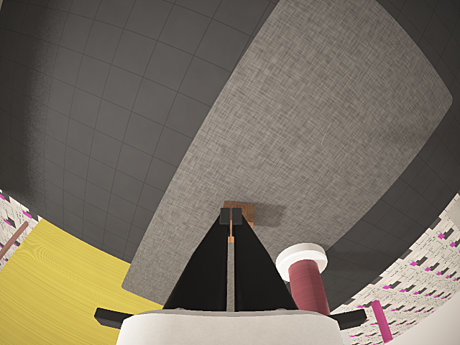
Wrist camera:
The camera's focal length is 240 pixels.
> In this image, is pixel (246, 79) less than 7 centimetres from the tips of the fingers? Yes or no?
No
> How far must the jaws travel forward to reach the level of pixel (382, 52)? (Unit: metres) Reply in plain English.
The approach-axis offset between the TCP and pixel (382, 52) is 0.136 metres.
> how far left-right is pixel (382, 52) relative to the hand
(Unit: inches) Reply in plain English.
The TCP must translate sideways to align with pixel (382, 52), by 7.1 inches right.
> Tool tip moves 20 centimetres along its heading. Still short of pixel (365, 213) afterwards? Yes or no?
No
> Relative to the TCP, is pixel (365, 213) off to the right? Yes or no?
Yes
